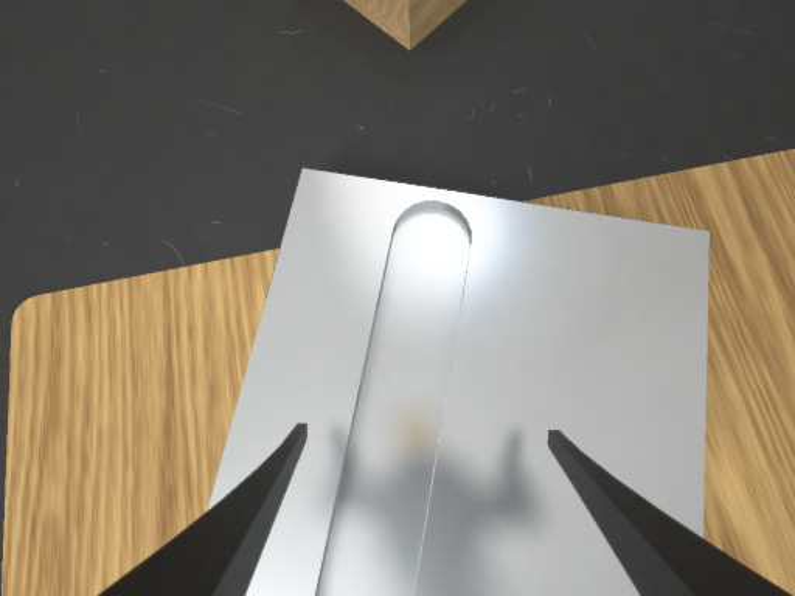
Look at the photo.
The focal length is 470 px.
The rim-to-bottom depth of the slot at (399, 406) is 7 mm.
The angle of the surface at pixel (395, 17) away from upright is 0 deg.
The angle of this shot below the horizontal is 74 deg.
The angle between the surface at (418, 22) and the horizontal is 90 deg.
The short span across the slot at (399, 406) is 31 mm.
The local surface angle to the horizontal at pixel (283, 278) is 0 deg.
